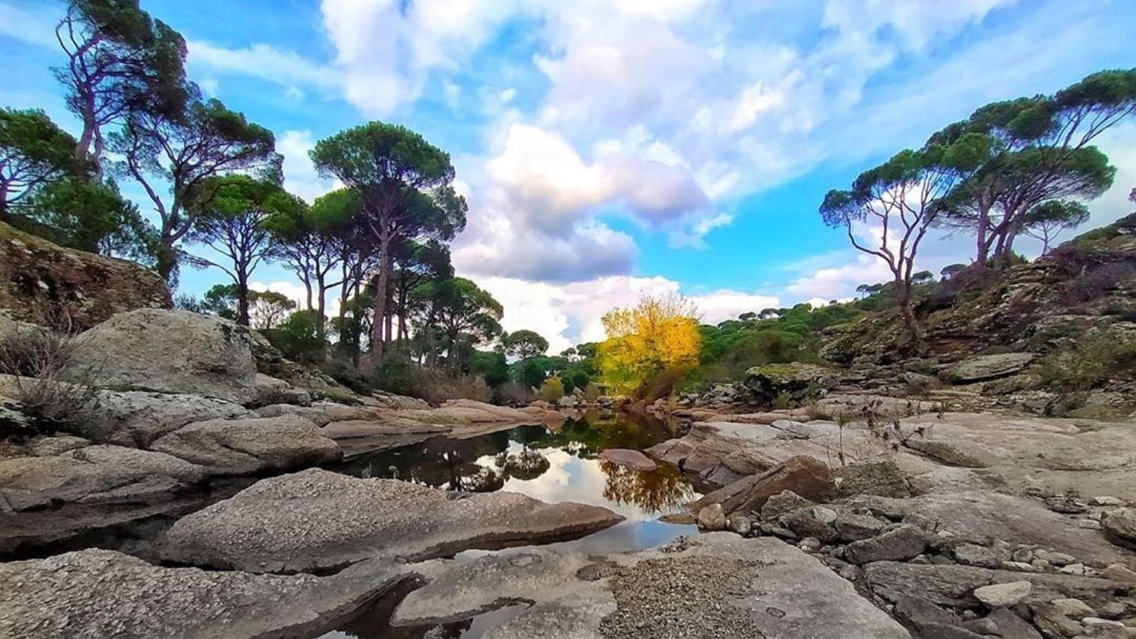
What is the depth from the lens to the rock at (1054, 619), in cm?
346.9
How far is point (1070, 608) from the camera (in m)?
3.557
